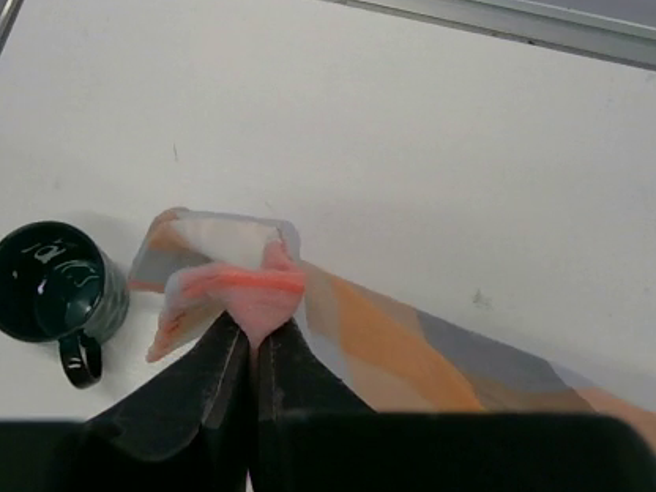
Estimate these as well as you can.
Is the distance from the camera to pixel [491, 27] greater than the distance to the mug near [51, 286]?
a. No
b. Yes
b
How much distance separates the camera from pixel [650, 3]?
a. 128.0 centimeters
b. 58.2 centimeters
b
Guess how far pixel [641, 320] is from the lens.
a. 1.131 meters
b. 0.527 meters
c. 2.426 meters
b
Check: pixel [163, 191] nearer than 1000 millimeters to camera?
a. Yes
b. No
a
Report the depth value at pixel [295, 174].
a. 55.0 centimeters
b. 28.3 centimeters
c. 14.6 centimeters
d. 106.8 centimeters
a
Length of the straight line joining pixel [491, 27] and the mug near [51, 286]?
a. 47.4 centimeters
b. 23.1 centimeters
a
